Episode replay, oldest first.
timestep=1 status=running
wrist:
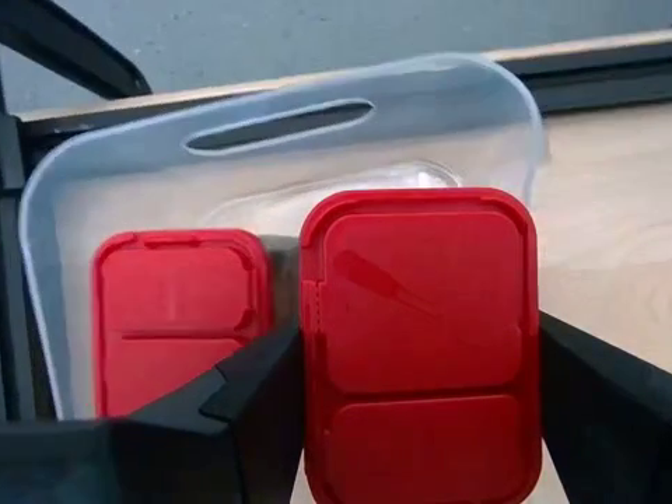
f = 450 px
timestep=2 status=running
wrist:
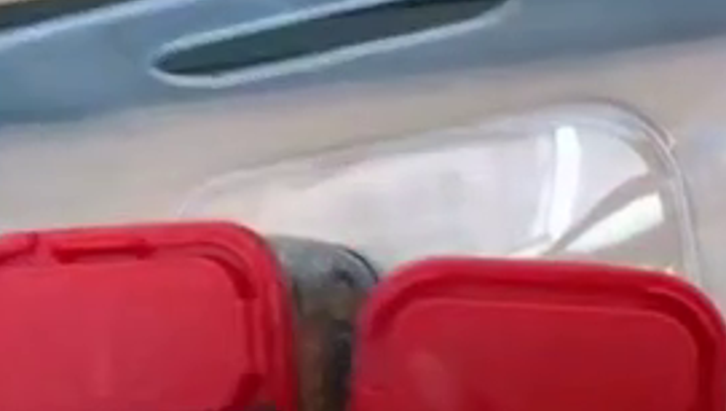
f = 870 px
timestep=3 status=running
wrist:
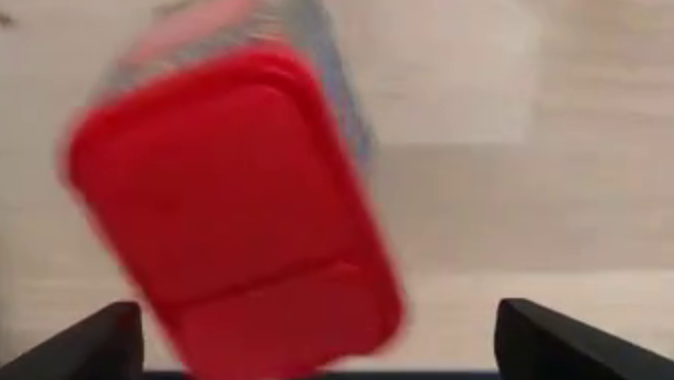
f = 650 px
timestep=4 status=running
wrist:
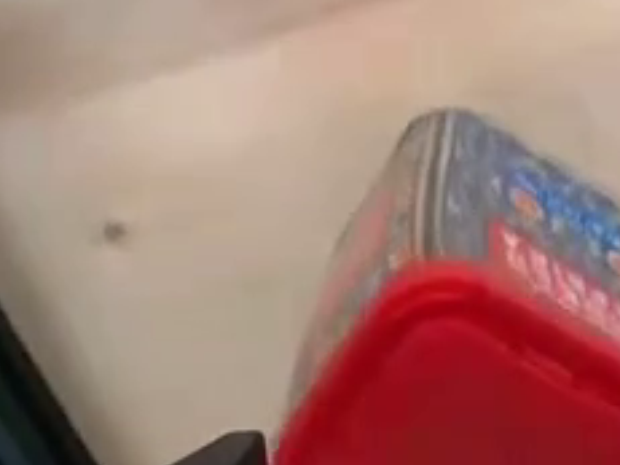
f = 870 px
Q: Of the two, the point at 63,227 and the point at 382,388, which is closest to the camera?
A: Of the point at 382,388 and the point at 63,227, the one nearer the lens is the point at 382,388.
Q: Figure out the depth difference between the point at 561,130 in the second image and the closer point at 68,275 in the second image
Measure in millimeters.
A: Behind the point at 68,275 in the second image, at a greater camera distance, sits the point at 561,130 in the second image, by 76 mm.
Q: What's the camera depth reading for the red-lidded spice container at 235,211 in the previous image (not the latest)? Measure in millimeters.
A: Along the camera's viewing axis, the red-lidded spice container at 235,211 in the previous image (not the latest) is 112 mm out.
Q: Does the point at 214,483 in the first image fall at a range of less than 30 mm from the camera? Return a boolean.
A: false
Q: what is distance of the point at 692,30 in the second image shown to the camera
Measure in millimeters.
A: Measured from the camera, the point at 692,30 in the second image shown is 187 mm away.
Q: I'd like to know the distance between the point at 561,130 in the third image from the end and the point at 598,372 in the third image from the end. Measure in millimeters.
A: Taking depth into account, the point at 561,130 in the third image from the end and the point at 598,372 in the third image from the end are 97 mm apart.
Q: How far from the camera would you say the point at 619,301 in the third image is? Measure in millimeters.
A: The point at 619,301 in the third image lies at roughly 230 mm from the camera.
